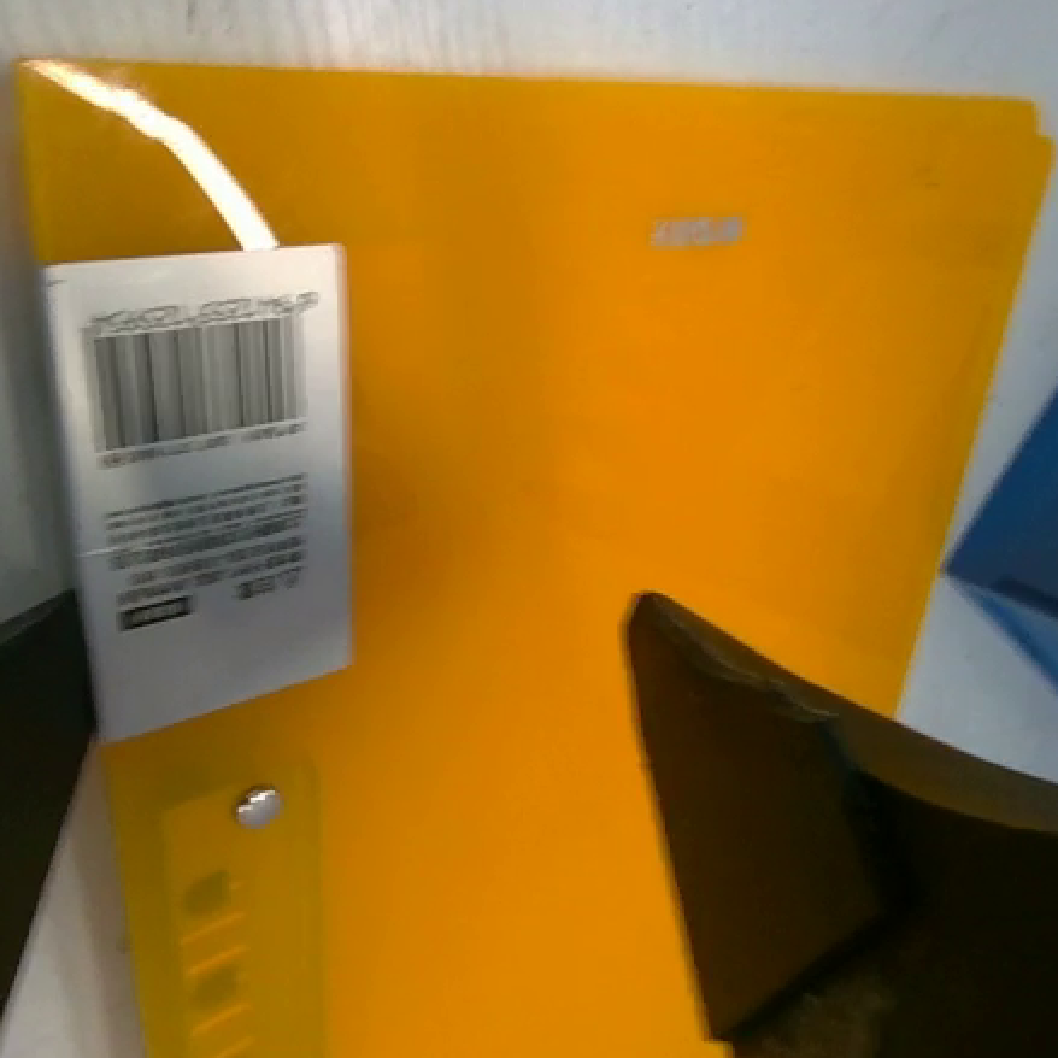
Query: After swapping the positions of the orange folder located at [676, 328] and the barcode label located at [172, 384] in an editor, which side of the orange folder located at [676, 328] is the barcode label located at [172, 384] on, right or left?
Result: right
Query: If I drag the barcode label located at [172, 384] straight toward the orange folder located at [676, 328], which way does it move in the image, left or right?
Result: right
